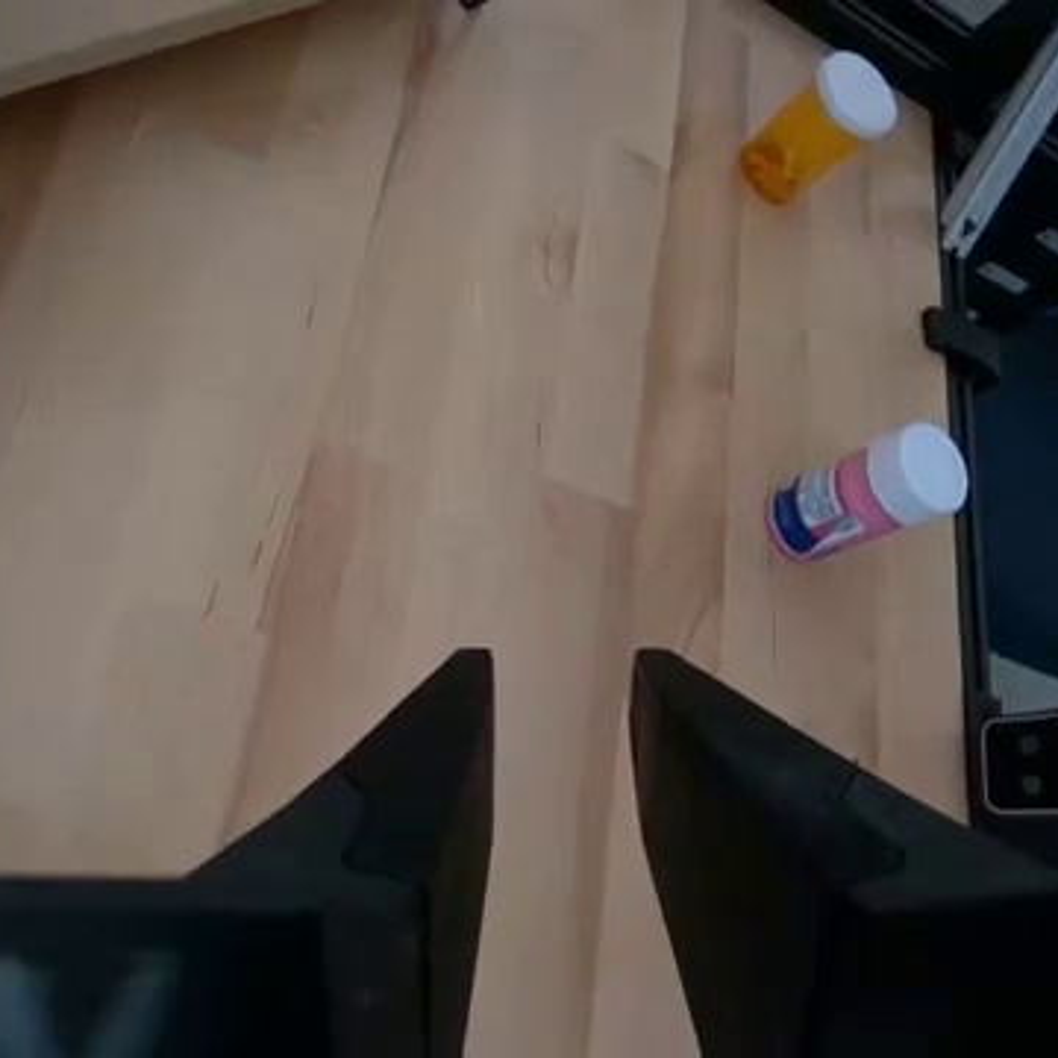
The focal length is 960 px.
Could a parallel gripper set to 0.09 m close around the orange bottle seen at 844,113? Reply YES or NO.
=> YES.
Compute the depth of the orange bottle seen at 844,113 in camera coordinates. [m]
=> Approximately 0.450 m.
